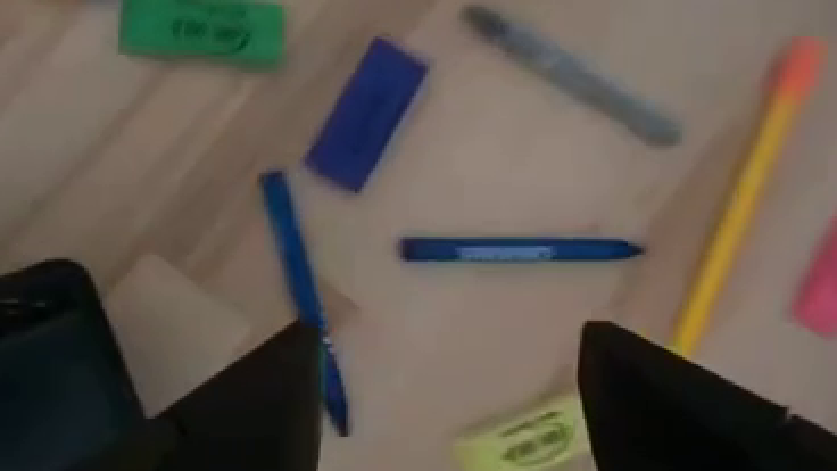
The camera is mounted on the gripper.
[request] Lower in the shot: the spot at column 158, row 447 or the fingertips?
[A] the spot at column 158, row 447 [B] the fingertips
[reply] [A] the spot at column 158, row 447
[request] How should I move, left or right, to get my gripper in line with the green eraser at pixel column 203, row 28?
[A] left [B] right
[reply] [A] left
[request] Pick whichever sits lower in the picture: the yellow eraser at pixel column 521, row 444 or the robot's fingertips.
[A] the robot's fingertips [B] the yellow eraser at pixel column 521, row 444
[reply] [B] the yellow eraser at pixel column 521, row 444
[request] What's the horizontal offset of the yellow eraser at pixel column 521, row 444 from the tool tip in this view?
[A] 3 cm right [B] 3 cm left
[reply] [A] 3 cm right
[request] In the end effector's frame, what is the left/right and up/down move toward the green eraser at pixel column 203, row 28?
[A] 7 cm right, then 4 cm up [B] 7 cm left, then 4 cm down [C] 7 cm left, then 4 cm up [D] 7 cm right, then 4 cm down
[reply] [C] 7 cm left, then 4 cm up
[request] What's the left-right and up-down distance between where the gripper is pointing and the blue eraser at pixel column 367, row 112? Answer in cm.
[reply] 2 cm left, then 1 cm up
